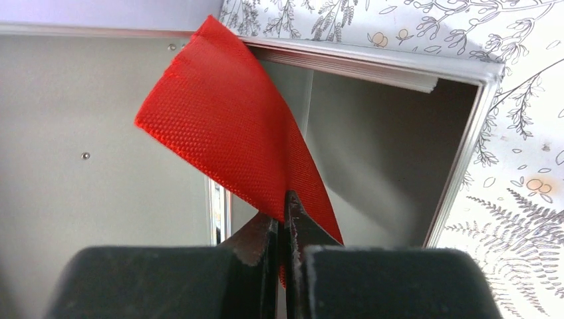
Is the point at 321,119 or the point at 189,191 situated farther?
the point at 321,119

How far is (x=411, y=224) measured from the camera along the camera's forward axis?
0.268m

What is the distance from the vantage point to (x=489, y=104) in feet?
0.652

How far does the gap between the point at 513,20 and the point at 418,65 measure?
4.89 inches

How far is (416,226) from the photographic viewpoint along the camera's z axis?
10.46 inches

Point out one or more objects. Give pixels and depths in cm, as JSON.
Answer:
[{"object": "pouch", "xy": [233, 126], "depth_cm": 11.1}]

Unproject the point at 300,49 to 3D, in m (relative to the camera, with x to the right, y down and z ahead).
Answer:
(0.009, -0.062, 0.158)

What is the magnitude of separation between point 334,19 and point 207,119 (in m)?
0.203

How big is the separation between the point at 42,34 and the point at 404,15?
23.6 centimetres

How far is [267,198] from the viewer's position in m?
0.113

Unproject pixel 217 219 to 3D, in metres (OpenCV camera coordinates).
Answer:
(-0.058, 0.049, 0.249)

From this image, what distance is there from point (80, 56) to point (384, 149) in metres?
0.239

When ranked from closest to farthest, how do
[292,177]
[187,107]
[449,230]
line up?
1. [187,107]
2. [292,177]
3. [449,230]

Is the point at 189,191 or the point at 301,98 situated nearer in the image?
the point at 189,191

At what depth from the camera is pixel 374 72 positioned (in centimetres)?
13.4

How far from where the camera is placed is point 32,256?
0.634 feet

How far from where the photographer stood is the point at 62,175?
18.9cm

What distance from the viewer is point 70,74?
0.173 m
